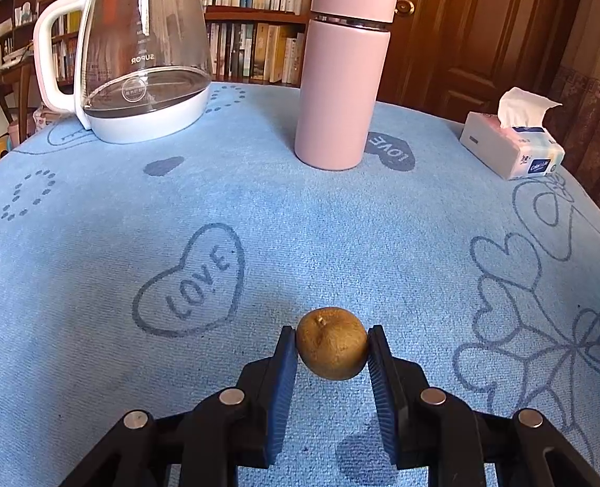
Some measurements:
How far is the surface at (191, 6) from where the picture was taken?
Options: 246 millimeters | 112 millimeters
246 millimeters
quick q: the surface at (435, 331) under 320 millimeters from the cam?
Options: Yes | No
Yes
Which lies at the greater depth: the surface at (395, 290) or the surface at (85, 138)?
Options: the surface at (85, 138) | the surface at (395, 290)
the surface at (85, 138)
